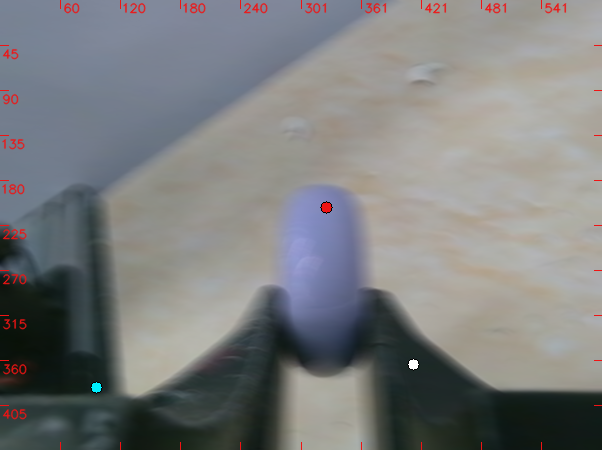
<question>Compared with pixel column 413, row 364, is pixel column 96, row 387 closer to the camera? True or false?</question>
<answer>false</answer>
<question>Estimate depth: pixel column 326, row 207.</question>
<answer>It's roughly 0.125 m from the lens.</answer>
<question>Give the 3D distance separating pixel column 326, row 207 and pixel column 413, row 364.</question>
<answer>approx 0.048 m</answer>
